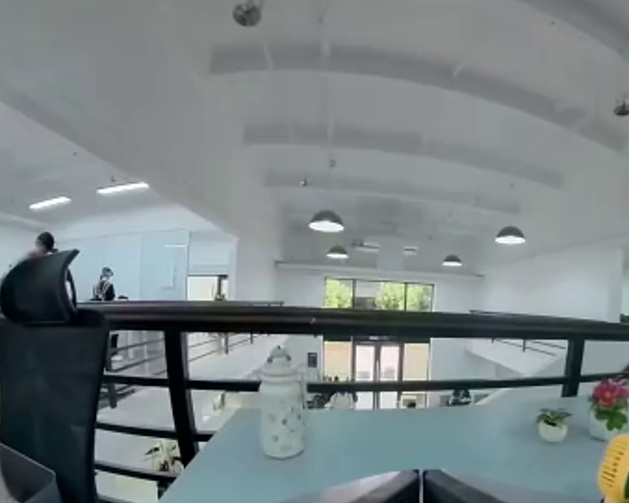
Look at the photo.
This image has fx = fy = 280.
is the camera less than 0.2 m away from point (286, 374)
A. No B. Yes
A.
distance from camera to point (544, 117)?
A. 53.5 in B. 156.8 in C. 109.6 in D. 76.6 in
C.
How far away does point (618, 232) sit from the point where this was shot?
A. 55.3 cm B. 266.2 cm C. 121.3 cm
B.
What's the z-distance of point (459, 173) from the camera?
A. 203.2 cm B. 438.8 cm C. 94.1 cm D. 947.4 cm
B.
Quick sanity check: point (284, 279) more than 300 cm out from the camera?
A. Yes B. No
A.
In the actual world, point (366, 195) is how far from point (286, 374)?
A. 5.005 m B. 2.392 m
A.
